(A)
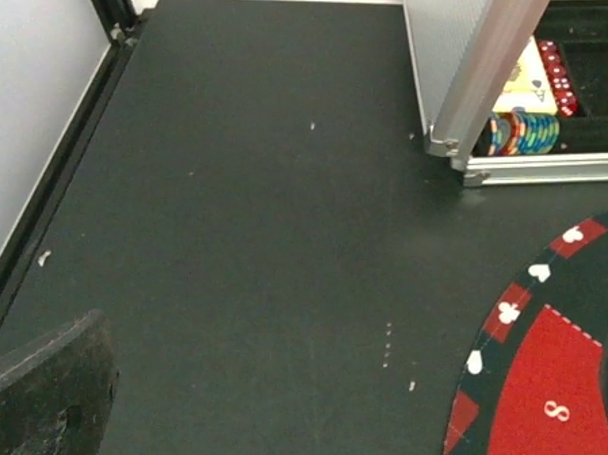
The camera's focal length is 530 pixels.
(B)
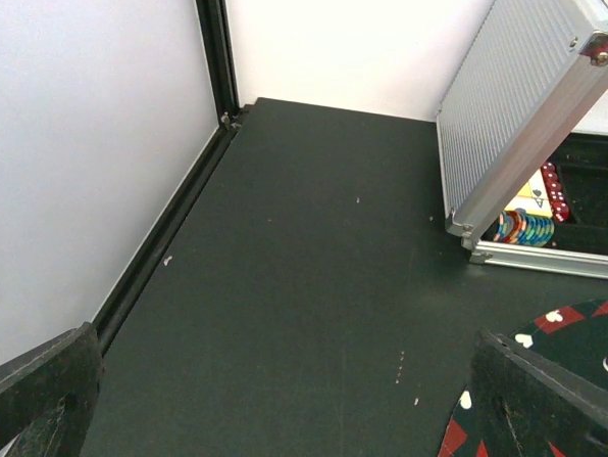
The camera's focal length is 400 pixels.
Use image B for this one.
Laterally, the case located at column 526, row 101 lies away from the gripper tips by 17.8 cm to the right.
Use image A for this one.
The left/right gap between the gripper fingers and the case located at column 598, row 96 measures 20.9 cm to the right.
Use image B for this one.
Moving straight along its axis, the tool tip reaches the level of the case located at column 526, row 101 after 23.4 cm.
